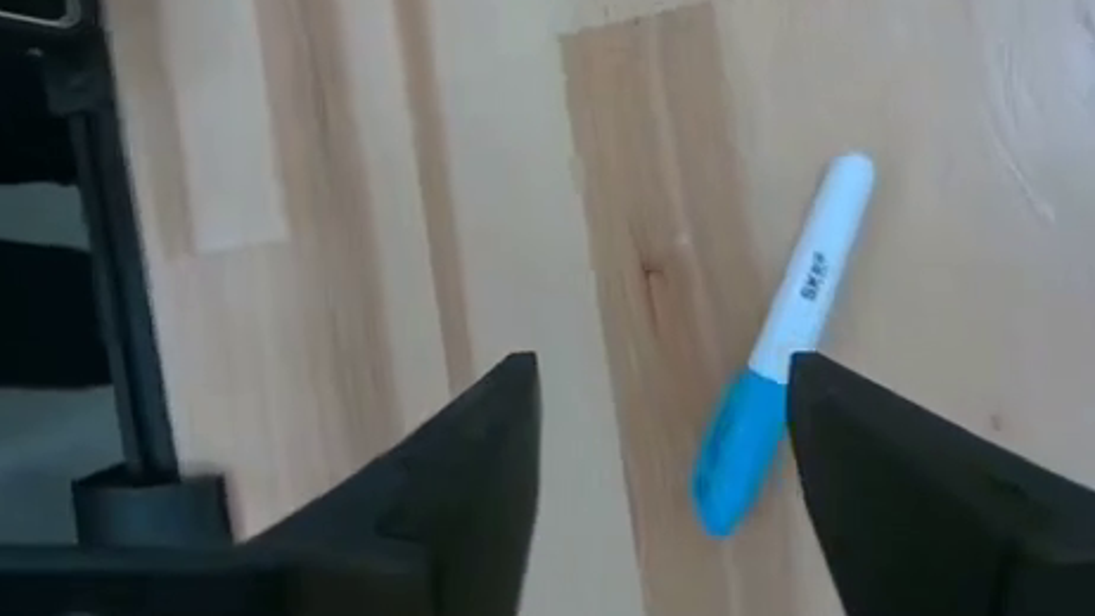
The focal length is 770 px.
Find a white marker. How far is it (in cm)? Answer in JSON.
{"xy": [747, 427], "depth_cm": 16.8}
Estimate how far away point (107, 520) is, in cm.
22.7
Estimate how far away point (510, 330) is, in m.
0.191
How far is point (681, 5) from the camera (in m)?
0.173
